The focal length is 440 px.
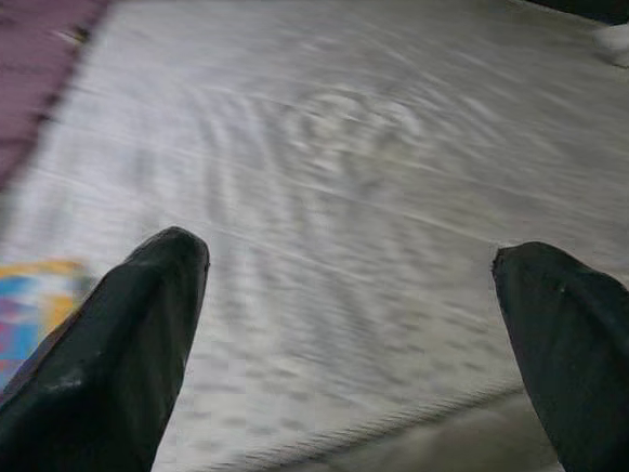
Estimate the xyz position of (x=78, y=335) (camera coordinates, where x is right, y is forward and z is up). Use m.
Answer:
(-0.033, 0.061, -0.014)

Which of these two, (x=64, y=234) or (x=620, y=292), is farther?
(x=64, y=234)

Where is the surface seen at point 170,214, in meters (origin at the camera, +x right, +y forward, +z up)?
(-0.136, 0.418, 0.020)

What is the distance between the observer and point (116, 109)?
0.610 metres

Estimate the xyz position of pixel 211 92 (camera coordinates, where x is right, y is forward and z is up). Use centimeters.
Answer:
(-15.7, 67.5, 22.0)

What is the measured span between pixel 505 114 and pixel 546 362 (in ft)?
2.102

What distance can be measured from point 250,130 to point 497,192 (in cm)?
30.8

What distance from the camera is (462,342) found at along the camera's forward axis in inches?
12.01

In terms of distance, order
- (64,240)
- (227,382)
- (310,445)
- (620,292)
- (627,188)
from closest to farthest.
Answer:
1. (620,292)
2. (310,445)
3. (227,382)
4. (64,240)
5. (627,188)

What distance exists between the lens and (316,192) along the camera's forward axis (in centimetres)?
45.6

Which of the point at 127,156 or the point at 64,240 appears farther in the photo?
the point at 127,156

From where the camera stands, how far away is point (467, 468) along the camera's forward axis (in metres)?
0.267

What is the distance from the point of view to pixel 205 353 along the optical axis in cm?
29.2

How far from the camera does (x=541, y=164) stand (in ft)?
1.709

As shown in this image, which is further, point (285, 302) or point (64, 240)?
point (64, 240)

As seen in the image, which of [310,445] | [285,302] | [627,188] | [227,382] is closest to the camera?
[310,445]

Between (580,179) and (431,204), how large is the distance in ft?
0.634

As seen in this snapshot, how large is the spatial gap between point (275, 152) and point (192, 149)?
0.325ft

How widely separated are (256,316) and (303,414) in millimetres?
83

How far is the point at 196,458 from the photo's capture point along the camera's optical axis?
239 millimetres

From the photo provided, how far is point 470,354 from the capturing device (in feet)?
0.974

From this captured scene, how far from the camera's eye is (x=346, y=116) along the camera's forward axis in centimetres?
61.6

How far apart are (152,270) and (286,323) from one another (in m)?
0.248
